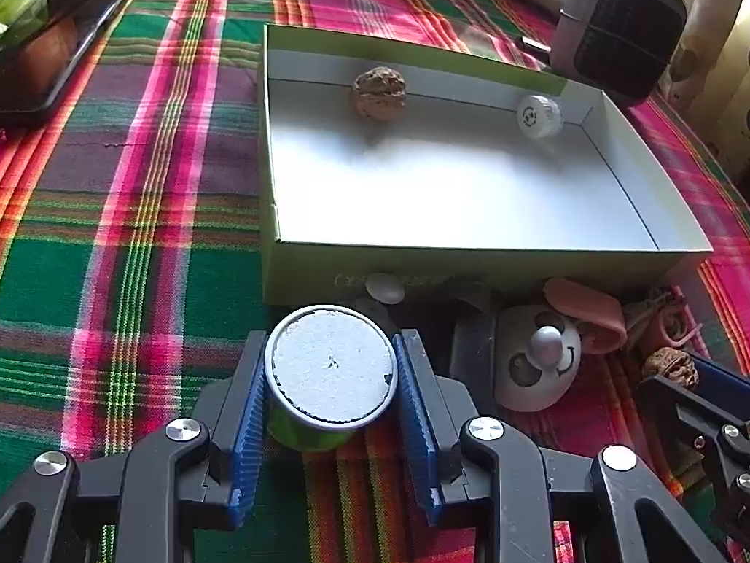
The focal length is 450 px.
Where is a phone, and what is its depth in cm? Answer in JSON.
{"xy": [14, 83], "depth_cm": 19.1}
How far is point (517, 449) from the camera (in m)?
0.071
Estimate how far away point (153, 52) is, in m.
0.245
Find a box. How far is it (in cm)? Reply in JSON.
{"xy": [435, 195], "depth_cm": 20.9}
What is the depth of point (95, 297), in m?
0.143
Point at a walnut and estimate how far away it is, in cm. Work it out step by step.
Location: (378, 90)
Opposite edges: (379, 66), (379, 120)
Size in pixels = 120 - 66 = 54 px
Actual size: about 2.8 cm
Distance from the camera = focal length * actual size / size in pixels = 450 * 2.8 / 54 = 23.3 cm
